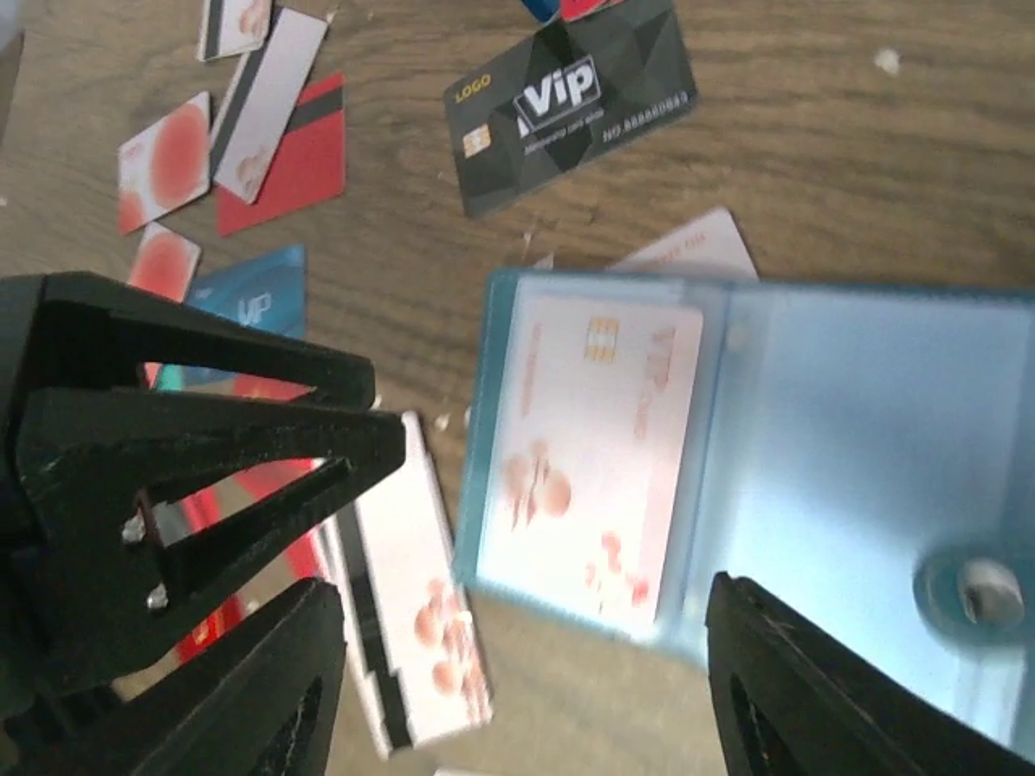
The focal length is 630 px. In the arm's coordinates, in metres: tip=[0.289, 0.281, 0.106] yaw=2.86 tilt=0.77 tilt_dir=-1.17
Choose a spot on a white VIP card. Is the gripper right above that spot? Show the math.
White VIP card: at (599, 375)
Spot straight below the gripper: (685, 556)
Error right in the picture ≈ -0.021 m
Error up in the picture ≈ 0.049 m
Picture right, in the arm's axes = (cos(yaw), sin(yaw)) = (cos(2.86), sin(2.86)) = (-0.961, 0.278)
Picture up, in the arm's axes = (-sin(yaw), cos(yaw)) = (-0.278, -0.961)
Move = error right × picture right + error up × picture up = -0.021 × (-0.961, 0.278) + 0.049 × (-0.278, -0.961) = (0.007, -0.053) m
Goal = tip + move = (0.289, 0.281) + (0.007, -0.053) = (0.296, 0.228) m
Distance to move = √(0.007² + (-0.053)²) = 0.053 m
Lined up (within 0.02 m)? 0.053 ≥ 0.02, so no
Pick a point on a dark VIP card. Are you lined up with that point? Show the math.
Dark VIP card: at (591, 84)
Spot straight below the gripper: (685, 556)
Error right in the picture ≈ -0.027 m
Error up in the picture ≈ 0.144 m
Picture right, in the arm's axes = (cos(yaw), sin(yaw)) = (cos(2.86), sin(2.86)) = (-0.961, 0.278)
Picture up, in the arm's axes = (-sin(yaw), cos(yaw)) = (-0.278, -0.961)
Move = error right × picture right + error up × picture up = -0.027 × (-0.961, 0.278) + 0.144 × (-0.278, -0.961) = (-0.014, -0.146) m
Goal = tip + move = (0.289, 0.281) + (-0.014, -0.146) = (0.275, 0.135) m
Distance to move = √((-0.014)² + (-0.146)²) = 0.147 m
Lined up (within 0.02 m)? 0.147 ≥ 0.02, so no
